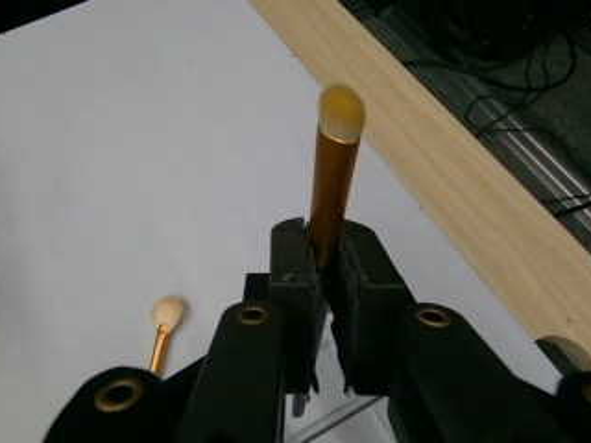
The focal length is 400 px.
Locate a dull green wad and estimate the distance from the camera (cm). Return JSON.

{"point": null, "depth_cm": null}

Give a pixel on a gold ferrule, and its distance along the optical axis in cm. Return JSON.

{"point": [333, 185], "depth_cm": 8.5}

